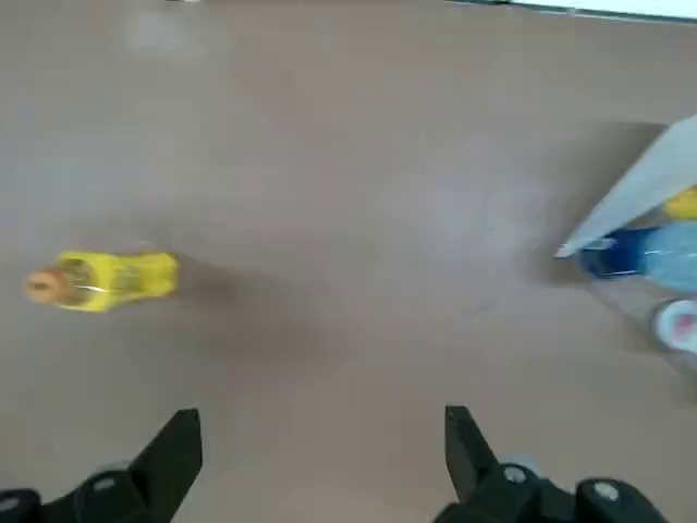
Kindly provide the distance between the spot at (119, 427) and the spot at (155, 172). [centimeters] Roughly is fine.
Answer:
36
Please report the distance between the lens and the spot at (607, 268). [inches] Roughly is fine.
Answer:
20
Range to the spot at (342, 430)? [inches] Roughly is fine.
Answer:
23
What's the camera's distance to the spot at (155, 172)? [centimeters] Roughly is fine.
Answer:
58
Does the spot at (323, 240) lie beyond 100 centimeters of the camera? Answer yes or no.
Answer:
No.
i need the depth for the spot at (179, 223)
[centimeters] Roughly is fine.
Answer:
58
